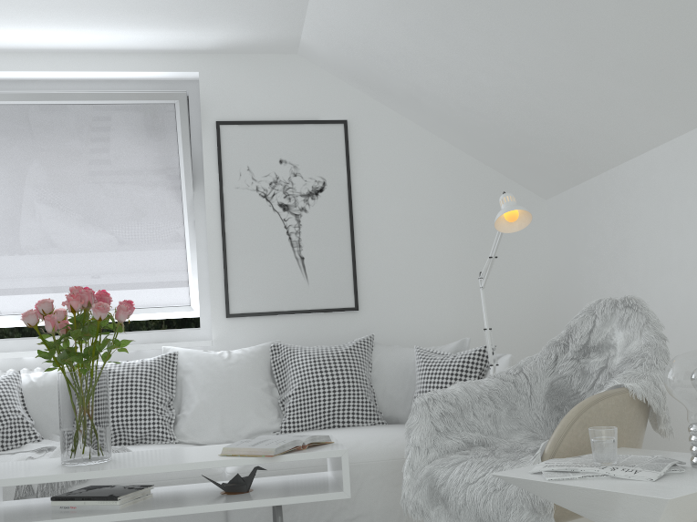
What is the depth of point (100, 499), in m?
2.699
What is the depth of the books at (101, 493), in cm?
271.3
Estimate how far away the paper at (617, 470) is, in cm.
194.0
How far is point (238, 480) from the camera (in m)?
2.733
